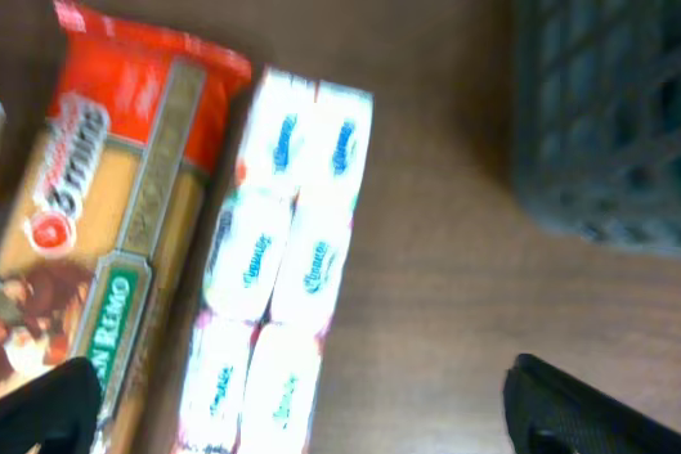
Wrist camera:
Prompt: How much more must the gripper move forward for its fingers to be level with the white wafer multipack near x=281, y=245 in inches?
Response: The white wafer multipack near x=281, y=245: 3.3 inches.

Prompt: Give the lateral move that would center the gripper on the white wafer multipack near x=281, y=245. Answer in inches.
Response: Close to 0.5 inches left.

